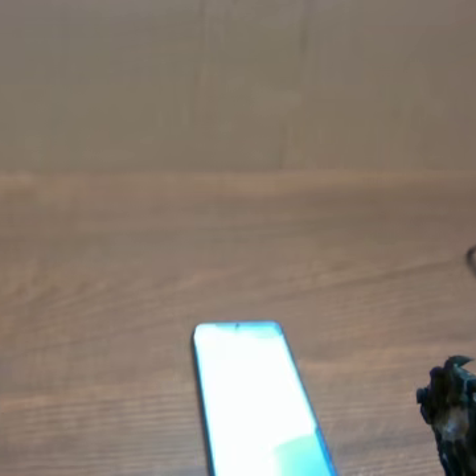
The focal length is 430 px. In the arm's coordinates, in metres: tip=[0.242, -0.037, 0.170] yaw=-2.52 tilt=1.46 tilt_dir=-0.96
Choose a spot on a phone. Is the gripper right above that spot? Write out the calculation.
Phone: at (266, 442)
Going straight down, the gripper lands: below the image
Gap right in the image ≈ 0.065 m
Gap up in the image ≈ 0.104 m
Image right, in the arm's axes = (cos(yaw), sin(yaw)) = (cos(-2.52), sin(-2.52)) = (-0.813, -0.582)
Image up, in the arm's axes = (-sin(yaw), cos(yaw)) = (0.582, -0.813)
Move = gap right · image right + gap up · image up = 0.065 · (-0.813, -0.582) + 0.104 · (0.582, -0.813) = (0.008, -0.122) m
Target = tip + move = (0.242, -0.037) + (0.008, -0.122) = (0.250, -0.159) m
Distance to move = √(0.008² + (-0.122)²) = 0.122 m
Lined up (within 0.02 m)? 0.122 ≥ 0.02, so no
